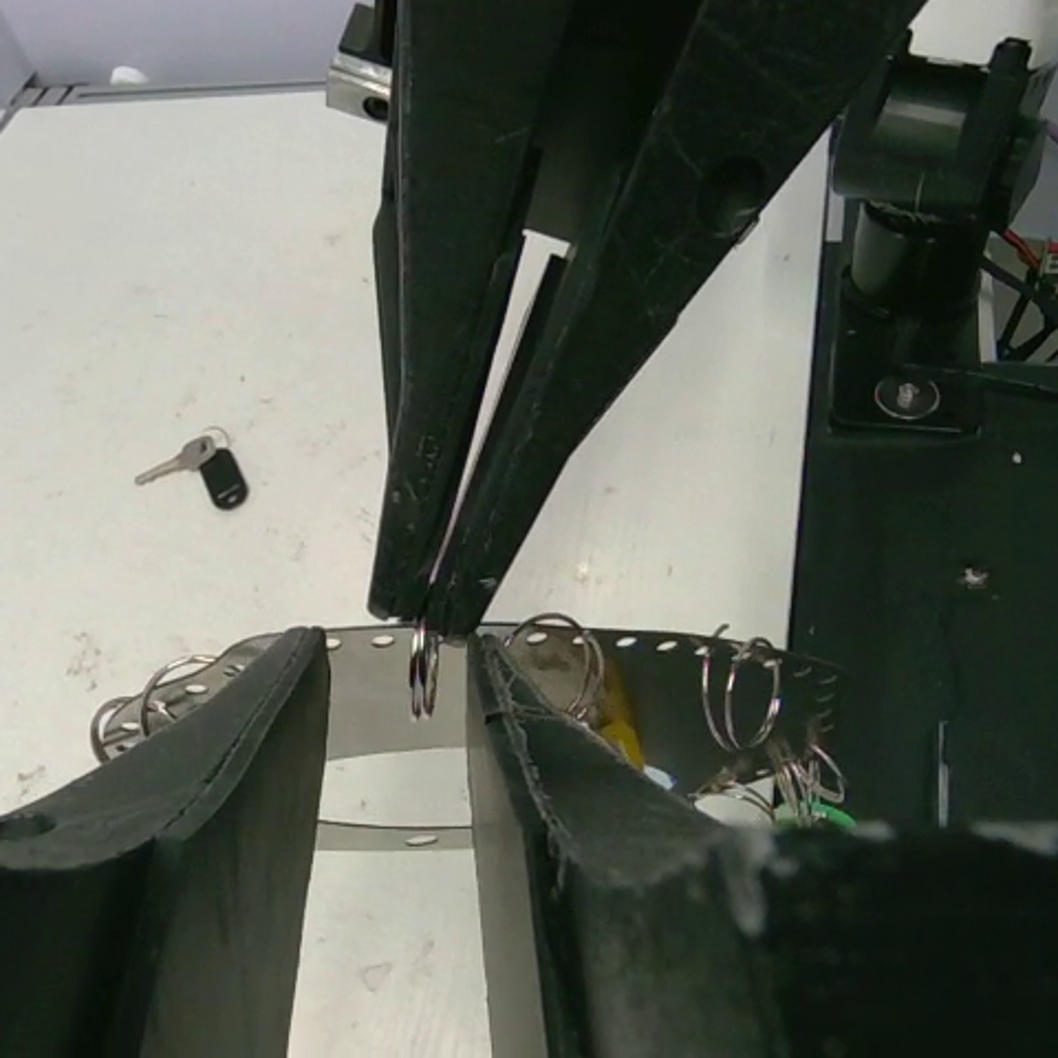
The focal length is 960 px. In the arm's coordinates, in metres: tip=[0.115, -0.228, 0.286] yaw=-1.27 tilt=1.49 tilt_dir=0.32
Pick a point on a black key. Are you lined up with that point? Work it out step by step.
Black key: pixel (212, 470)
Going straight down, the gripper lands at: (555, 976)
Error right in the image ~ -0.182 m
Error up in the image ~ 0.280 m
Image right, in the arm's axes = (cos(yaw), sin(yaw)) = (cos(-1.27), sin(-1.27)) = (0.296, -0.955)
Image up, in the arm's axes = (-sin(yaw), cos(yaw)) = (0.955, 0.296)
Move = error right * image right + error up * image up = -0.182 * (0.296, -0.955) + 0.280 * (0.955, 0.296) = (0.214, 0.257) m
New position = tip + move = (0.115, -0.228) + (0.214, 0.257) = (0.329, 0.029) m
Distance to move = sqrt(0.214**2 + 0.257**2) = 0.334 m
Lined up (within 0.02 m)? 0.334 >= 0.02, so no
